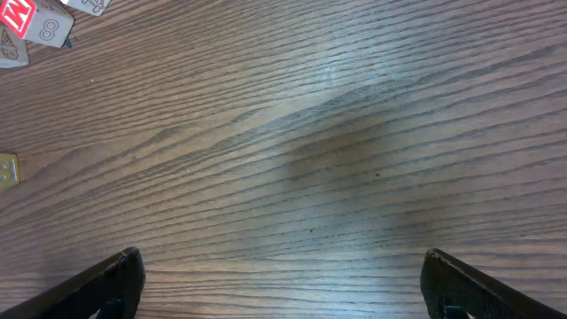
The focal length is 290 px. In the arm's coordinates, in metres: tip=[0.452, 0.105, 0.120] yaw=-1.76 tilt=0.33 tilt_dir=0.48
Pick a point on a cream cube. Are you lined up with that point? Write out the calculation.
Cream cube: at (14, 48)
Going straight down, the gripper lands at: (316, 177)
Gap right in the picture ≈ -0.273 m
Gap up in the picture ≈ 0.105 m
Picture right, in the arm's axes = (cos(yaw), sin(yaw)) = (cos(-1.76), sin(-1.76)) = (-0.188, -0.982)
Picture up, in the arm's axes = (-sin(yaw), cos(yaw)) = (0.982, -0.188)
Move = gap right × picture right + gap up × picture up = -0.273 × (-0.188, -0.982) + 0.105 × (0.982, -0.188) = (0.154, 0.248) m
Target = tip + move = (0.452, 0.105) + (0.154, 0.248) = (0.606, 0.353) m
Length of the move = √(0.154² + 0.248²) = 0.292 m
Lined up (within 0.02 m)? 0.292 ≥ 0.02, so no
